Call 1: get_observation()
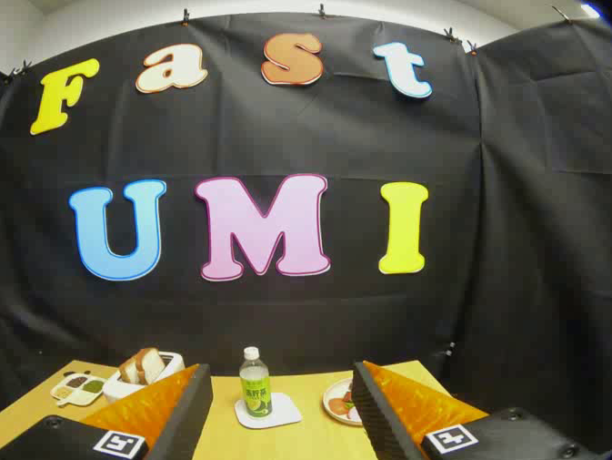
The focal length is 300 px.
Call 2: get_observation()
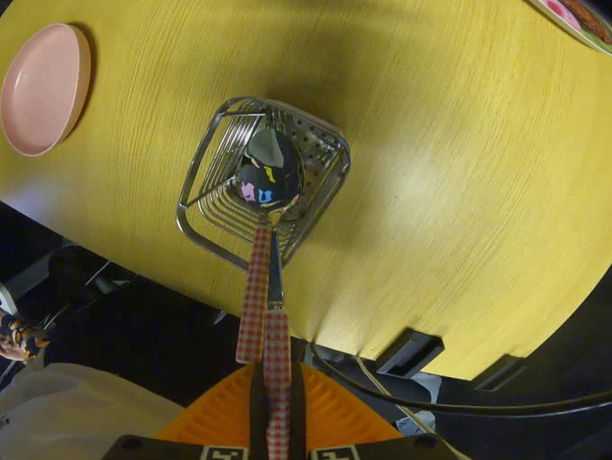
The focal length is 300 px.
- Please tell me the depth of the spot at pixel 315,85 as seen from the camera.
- 20.6 cm
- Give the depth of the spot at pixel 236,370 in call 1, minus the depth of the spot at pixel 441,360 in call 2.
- 48.6 cm
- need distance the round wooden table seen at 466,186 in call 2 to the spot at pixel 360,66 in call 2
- 13.8 cm
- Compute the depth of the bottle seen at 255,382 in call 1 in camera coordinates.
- 51.2 cm
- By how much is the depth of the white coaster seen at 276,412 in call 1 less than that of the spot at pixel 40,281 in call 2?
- 45.8 cm
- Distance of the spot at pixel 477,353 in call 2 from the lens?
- 29.9 cm
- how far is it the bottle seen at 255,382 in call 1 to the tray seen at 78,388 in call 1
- 55.7 cm
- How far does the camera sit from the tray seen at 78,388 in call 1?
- 53.2 cm
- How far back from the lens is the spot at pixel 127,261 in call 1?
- 74.1 cm
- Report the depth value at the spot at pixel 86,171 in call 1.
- 70.7 cm
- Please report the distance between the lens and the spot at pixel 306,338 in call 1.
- 81.9 cm
